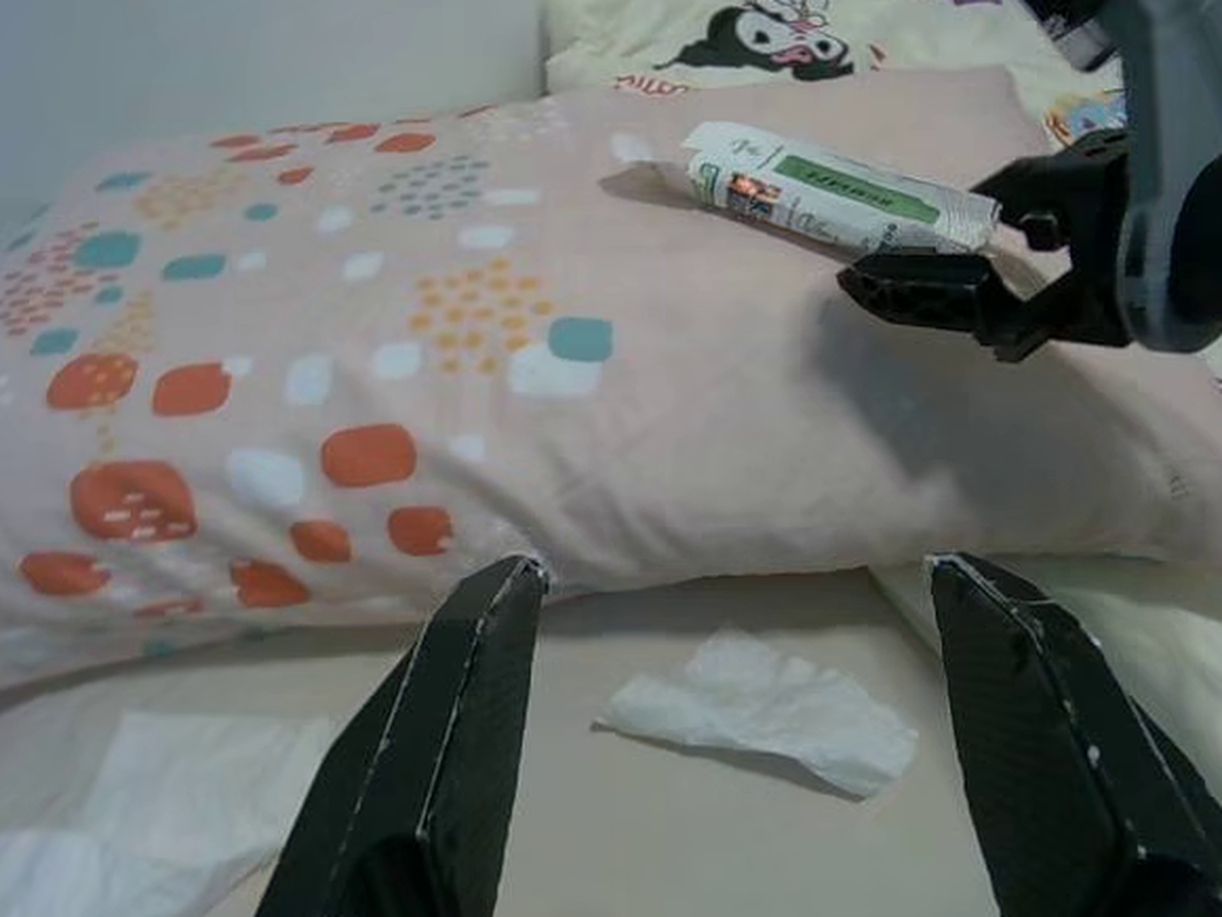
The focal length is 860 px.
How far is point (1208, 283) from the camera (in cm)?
24.4
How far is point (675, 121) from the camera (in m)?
0.451
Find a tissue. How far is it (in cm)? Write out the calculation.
Location: (742, 694)
Edge pixels: (663, 676), (915, 745)
Apparent size = √((915 − 663)² + (745 − 676)²) = 261 px
Actual size ≈ 10.9 cm
Depth = focal length × actual size ÷ apparent size = 860 × 10.9 ÷ 261 = 35.9 cm
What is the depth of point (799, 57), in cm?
85.7
